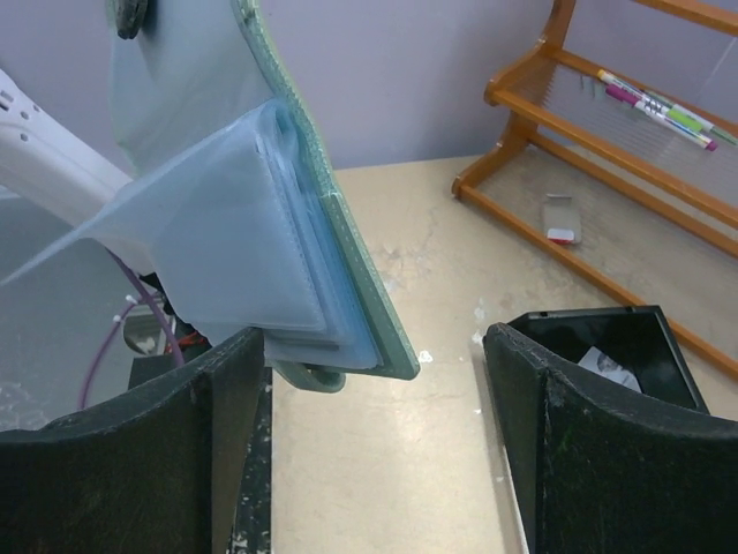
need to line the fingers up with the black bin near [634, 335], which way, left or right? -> right
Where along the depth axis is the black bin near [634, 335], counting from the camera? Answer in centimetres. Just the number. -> 49.5
